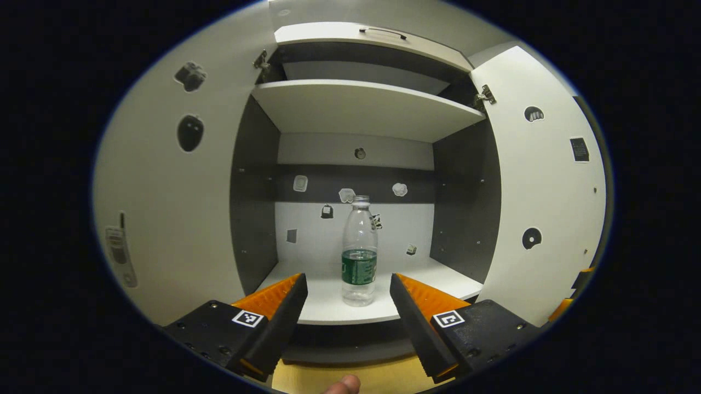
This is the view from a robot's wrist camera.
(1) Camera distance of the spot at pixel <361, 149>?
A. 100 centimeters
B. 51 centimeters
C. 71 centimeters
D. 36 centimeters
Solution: B.
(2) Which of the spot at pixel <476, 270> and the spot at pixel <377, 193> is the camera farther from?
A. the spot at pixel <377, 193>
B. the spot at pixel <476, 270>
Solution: A.
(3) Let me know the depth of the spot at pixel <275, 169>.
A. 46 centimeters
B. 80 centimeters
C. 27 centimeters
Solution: A.
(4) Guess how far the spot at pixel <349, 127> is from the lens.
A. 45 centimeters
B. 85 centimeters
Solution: A.
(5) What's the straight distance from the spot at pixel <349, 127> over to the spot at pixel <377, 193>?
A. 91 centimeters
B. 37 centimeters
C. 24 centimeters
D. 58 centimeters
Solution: C.
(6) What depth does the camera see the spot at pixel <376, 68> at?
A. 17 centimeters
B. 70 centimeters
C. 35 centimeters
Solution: C.
